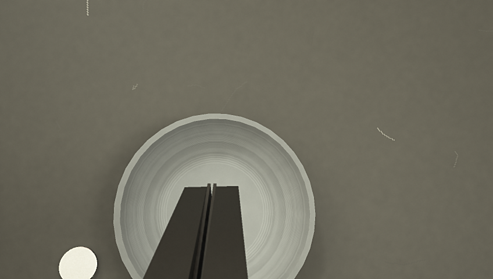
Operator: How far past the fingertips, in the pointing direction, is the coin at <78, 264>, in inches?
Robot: ~1.9 in
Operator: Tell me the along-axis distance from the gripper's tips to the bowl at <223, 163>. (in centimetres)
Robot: ~9.2 cm
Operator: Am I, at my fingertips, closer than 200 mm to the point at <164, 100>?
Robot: yes
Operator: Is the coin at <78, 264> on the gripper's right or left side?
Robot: left
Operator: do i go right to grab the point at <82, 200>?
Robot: no
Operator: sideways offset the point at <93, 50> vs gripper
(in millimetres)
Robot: 81 mm left
